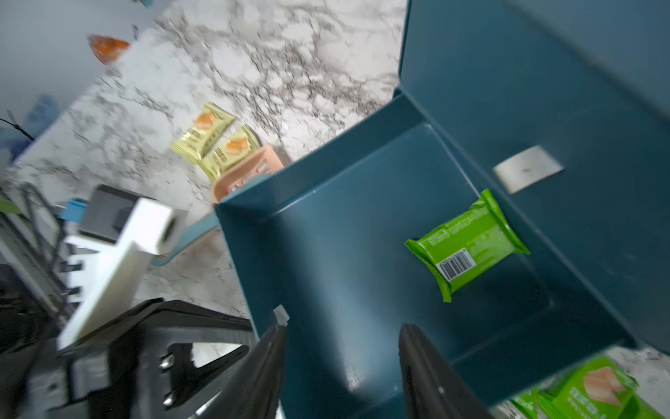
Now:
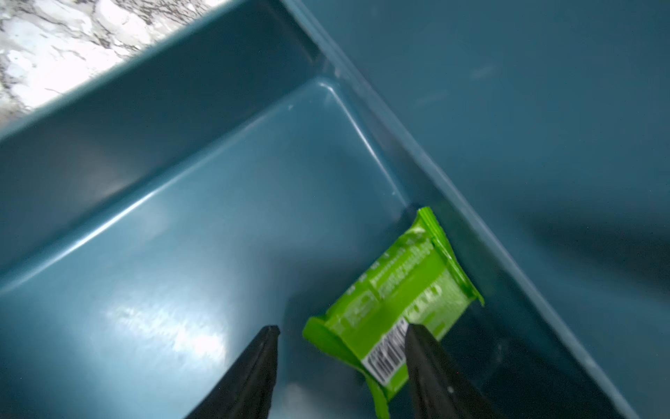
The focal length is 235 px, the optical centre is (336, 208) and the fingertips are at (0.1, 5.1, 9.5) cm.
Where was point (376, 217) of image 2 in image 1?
[455, 196]
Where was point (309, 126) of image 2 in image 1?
[413, 147]
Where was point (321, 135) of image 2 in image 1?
[419, 152]
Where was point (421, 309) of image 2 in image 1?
[478, 245]
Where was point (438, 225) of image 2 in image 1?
[494, 200]
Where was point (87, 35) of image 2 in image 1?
[309, 112]
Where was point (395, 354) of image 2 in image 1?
[458, 268]
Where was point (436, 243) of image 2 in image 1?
[492, 210]
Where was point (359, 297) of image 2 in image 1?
[438, 232]
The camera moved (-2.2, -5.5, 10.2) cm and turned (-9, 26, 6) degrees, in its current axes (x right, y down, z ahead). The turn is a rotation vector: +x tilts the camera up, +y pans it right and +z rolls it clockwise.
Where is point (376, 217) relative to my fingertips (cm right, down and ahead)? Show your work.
Same point in image 1: (455, 196)
Lens distortion: small
With the camera's turn undone = (455, 196) rotated by (9, -26, -6) degrees = (337, 155)
Disparity in y = 155 - 217 = -62 px
Pixels from centre = 155 - 208 = -53 px
Depth = (focal length * move down - pixels from centre * move ahead) / disparity = (235 * (-5.5) - (-53) * 10.2) / (-62) = (-1292.5 - (-540.6)) / (-62) = -751.9 / (-62) = 12.1 cm
Right of the camera = (x - centre x) * depth / focal length = (376 - 336) * 12.1 / 235 = 2.1 cm
Down from the camera = (y - centre y) * depth / focal length = (217 - 208) * 12.1 / 235 = 0.5 cm
From the fingertips = (right, down, depth) - fingertips = (2.1, 0.5, 12.1) - (0.1, 5.1, 9.5) = (2.0, -4.6, 2.6) cm
Would the fingertips close on that exact spot? no
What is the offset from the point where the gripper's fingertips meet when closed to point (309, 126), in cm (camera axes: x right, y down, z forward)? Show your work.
Same point in image 1: (413, 147)
Lens distortion: small, but non-square pixels can throw off triangulation
Estimated depth: about 12.9 cm
Right of the camera: about -1.5 cm
Down from the camera: about -4.2 cm
From the fingertips = (right, down, depth) - fingertips = (-1.5, -4.2, 12.9) - (0.1, 5.1, 9.5) = (-1.6, -9.3, 3.4) cm
Would the fingertips close on that exact spot? no
